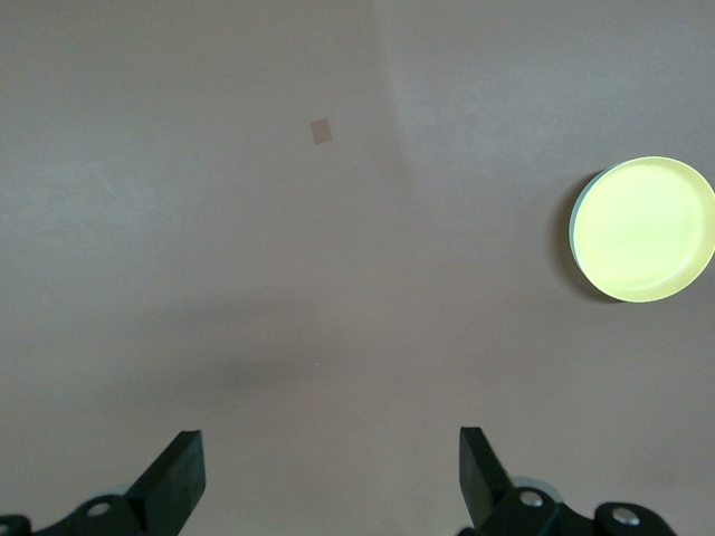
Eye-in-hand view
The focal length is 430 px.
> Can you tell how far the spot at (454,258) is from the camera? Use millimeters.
~590 millimeters
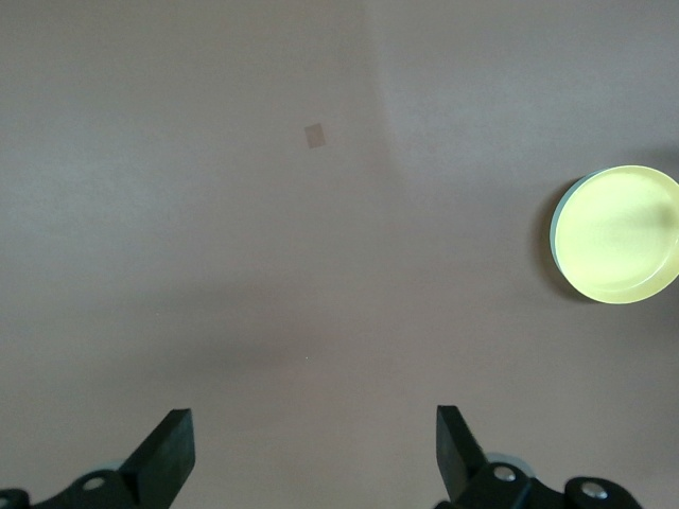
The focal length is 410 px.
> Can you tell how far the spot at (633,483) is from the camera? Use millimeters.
~632 millimeters
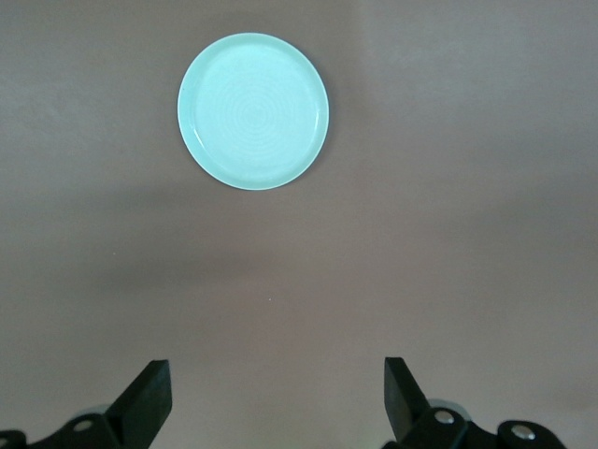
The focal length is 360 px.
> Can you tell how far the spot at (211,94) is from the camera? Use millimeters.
~450 millimeters
